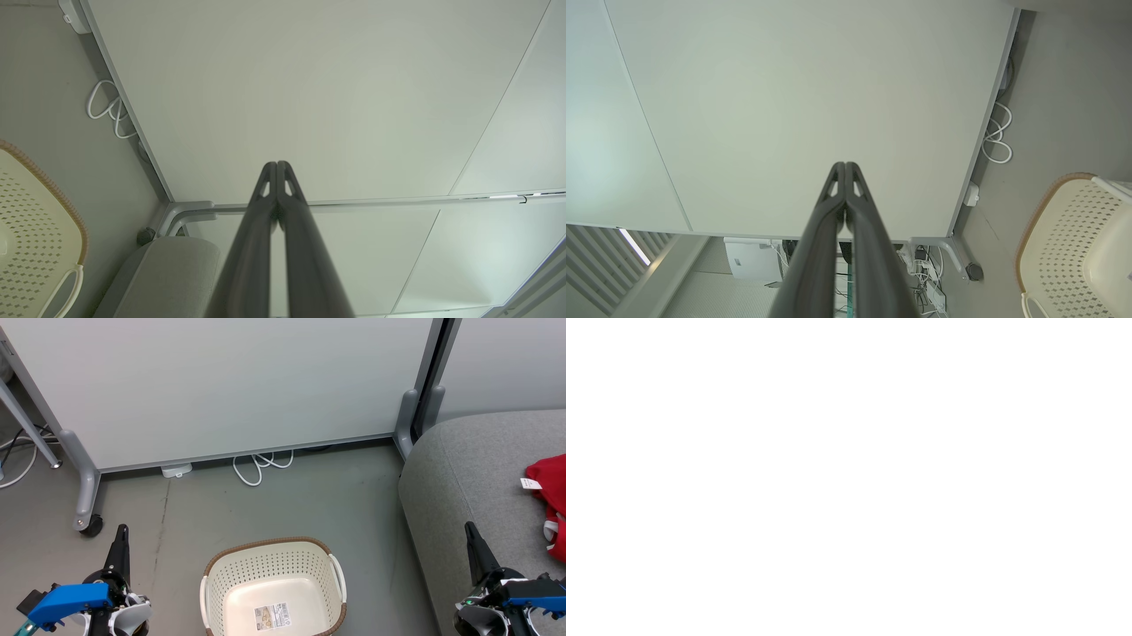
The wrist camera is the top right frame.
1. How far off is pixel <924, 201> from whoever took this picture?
86.7 cm
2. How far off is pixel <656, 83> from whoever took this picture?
65.6 cm
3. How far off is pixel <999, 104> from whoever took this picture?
71.5 cm
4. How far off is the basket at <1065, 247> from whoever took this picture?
41.8 cm
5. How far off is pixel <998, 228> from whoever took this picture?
72.6 cm
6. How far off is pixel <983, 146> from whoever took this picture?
81.5 cm
